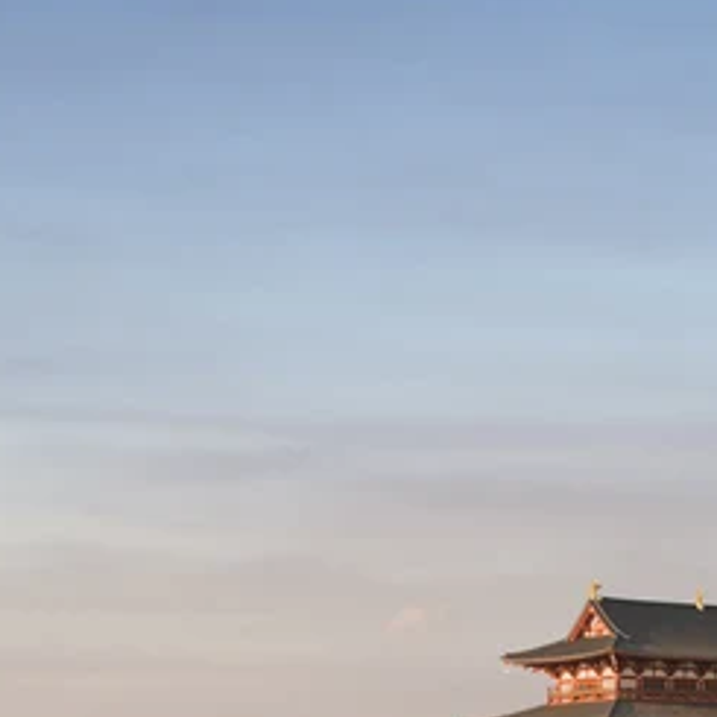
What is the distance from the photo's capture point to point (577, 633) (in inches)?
2415

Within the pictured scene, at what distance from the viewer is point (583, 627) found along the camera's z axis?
6108 centimetres

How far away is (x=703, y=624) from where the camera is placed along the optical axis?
200 ft

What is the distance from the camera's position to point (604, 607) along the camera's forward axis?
196 ft

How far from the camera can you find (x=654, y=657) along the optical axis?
58.4 meters

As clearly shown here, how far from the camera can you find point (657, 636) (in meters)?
59.4

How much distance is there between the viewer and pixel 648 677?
193 ft

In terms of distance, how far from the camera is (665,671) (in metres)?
59.2
